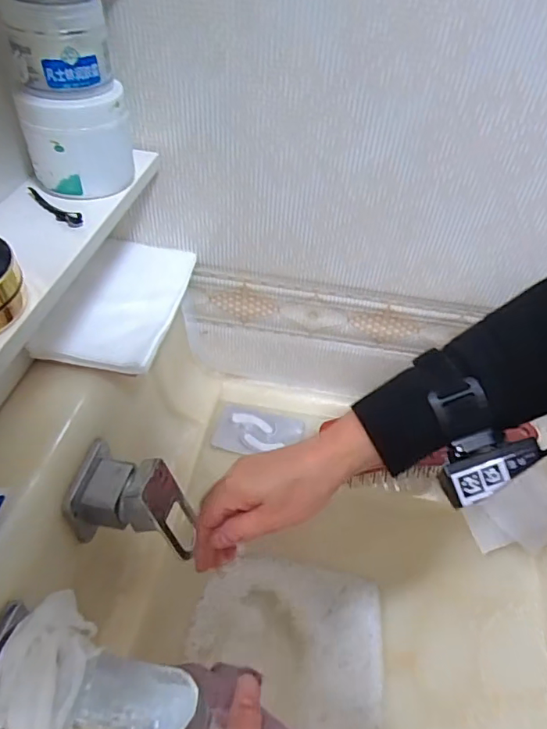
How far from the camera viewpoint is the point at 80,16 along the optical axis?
0.28 metres

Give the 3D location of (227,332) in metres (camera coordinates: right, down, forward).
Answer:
(-0.052, -0.037, 0.561)

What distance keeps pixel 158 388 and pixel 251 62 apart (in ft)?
1.05

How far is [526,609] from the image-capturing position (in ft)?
1.53

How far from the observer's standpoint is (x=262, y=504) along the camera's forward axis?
0.37m

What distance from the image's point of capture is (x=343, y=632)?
1.820 ft

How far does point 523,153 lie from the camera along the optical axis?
374 millimetres

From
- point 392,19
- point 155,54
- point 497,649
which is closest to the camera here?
point 392,19

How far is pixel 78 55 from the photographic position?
0.29 meters

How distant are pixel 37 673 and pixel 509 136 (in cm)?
47.1

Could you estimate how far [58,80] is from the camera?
30.1 cm

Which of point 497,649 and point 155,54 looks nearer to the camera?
point 155,54

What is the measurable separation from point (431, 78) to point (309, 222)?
14.9cm

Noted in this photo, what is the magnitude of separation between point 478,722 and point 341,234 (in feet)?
1.46

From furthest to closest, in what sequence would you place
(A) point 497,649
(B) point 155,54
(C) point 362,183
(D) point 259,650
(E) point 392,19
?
(D) point 259,650 → (A) point 497,649 → (C) point 362,183 → (B) point 155,54 → (E) point 392,19

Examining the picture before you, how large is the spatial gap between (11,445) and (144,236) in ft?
0.73

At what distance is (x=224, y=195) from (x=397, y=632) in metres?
0.48

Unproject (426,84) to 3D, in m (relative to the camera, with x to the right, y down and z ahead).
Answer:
(0.112, -0.206, 0.354)

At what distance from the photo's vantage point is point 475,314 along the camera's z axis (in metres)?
0.49

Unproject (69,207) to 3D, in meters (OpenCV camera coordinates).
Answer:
(-0.142, -0.110, 0.348)

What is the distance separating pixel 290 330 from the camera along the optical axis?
1.788 feet

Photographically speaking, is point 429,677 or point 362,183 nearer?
point 362,183

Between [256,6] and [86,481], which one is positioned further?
[86,481]
